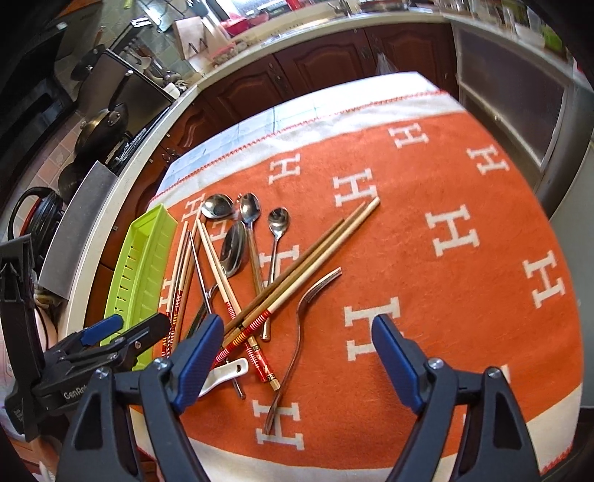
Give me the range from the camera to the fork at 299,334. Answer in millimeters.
184 millimeters

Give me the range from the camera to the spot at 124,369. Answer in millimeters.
84 millimeters

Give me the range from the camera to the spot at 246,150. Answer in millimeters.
363 millimeters

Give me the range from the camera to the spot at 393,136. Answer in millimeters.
246 millimeters

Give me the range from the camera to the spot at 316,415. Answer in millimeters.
150 millimeters

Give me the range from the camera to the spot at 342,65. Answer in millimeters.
642 millimeters

